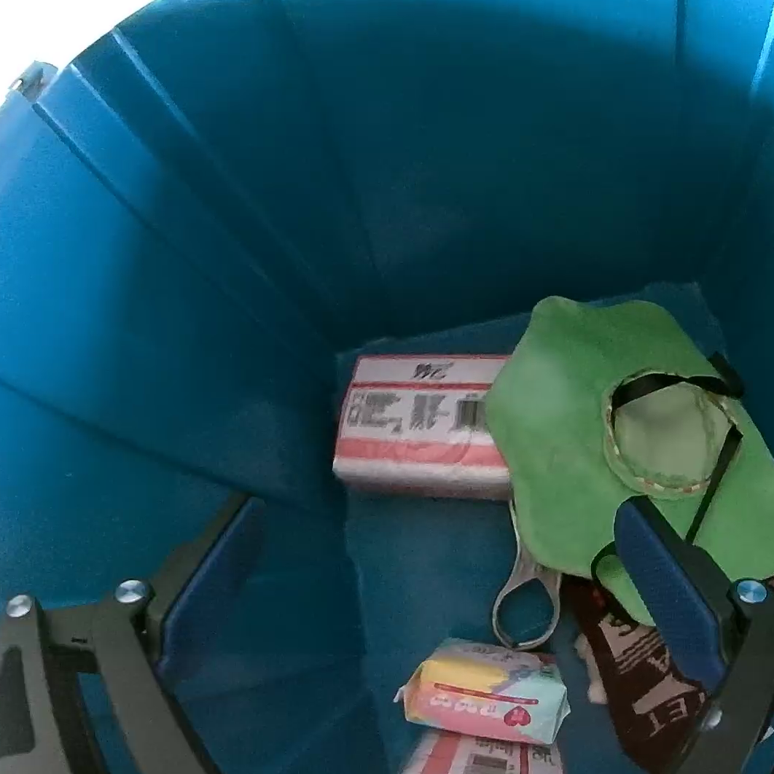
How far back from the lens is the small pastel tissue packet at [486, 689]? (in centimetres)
18.4 cm

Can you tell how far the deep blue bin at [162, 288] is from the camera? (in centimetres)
16.5 cm

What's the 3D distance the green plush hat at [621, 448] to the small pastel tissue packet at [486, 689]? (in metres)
0.156 m

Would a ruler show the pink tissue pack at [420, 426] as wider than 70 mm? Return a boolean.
True

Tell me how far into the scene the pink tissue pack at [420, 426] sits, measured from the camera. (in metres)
0.277 m

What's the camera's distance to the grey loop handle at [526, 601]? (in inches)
10.1 in

